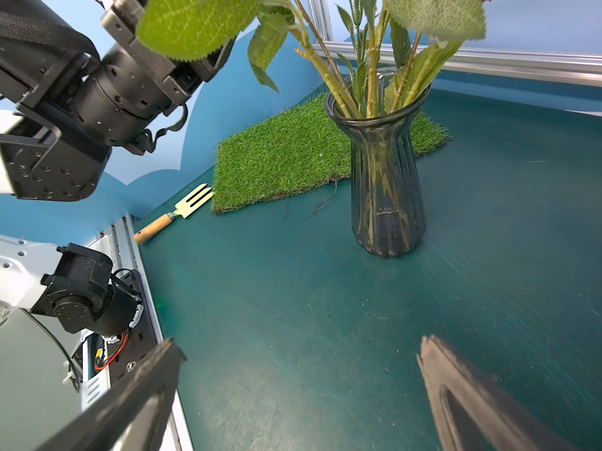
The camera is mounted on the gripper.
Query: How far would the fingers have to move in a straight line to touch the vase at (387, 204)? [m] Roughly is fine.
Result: Distance is 0.25m.
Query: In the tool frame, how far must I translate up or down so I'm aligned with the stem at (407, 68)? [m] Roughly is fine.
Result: Shift 0.10m up.
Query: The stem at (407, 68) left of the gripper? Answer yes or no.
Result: no
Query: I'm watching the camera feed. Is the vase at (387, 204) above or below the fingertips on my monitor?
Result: The vase at (387, 204) appears above the fingertips in the picture.
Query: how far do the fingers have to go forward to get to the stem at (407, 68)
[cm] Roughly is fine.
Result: Approximately 22cm.
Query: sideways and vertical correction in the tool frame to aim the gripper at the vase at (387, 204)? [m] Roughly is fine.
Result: Shift 0.11m right and 0.04m down.
